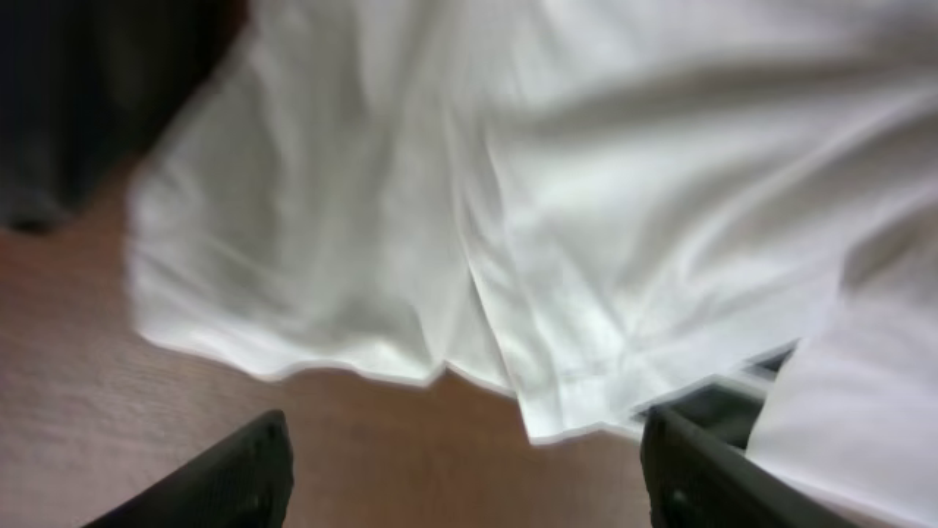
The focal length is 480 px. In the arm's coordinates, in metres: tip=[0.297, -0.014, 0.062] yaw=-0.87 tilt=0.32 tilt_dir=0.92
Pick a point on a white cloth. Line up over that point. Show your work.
White cloth: pixel (844, 431)
Going straight down, the gripper lands at: (483, 331)
Offset right in the picture ≈ 0.128 m
Offset up in the picture ≈ -0.035 m
Picture right, in the arm's axes = (cos(yaw), sin(yaw)) = (cos(-0.87), sin(-0.87)) = (0.645, -0.764)
Picture up, in the arm's axes = (-sin(yaw), cos(yaw)) = (0.764, 0.645)
Move = offset right × picture right + offset up × picture up = 0.128 × (0.645, -0.764) + (-0.035) × (0.764, 0.645) = (0.056, -0.120) m
Target = tip + move = (0.297, -0.014) + (0.056, -0.120) = (0.353, -0.134) m
Length of the move = √(0.056² + (-0.120)²) = 0.132 m
Lined up to begin with (within 0.02 m)? 0.132 ≥ 0.02, so no
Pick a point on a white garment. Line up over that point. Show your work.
White garment: pixel (538, 192)
Going straight down, the gripper lands at: (483, 331)
Offset right in the picture ≈ 0.018 m
Offset up in the picture ≈ 0.048 m
Picture right, in the arm's axes = (cos(yaw), sin(yaw)) = (cos(-0.87), sin(-0.87)) = (0.645, -0.764)
Picture up, in the arm's axes = (-sin(yaw), cos(yaw)) = (0.764, 0.645)
Move = offset right × picture right + offset up × picture up = 0.018 × (0.645, -0.764) + 0.048 × (0.764, 0.645) = (0.048, 0.017) m
Target = tip + move = (0.297, -0.014) + (0.048, 0.017) = (0.345, 0.003) m
Length of the move = √(0.048² + 0.017²) = 0.051 m
Lined up to begin with (within 0.02 m)? 0.051 ≥ 0.02, so no
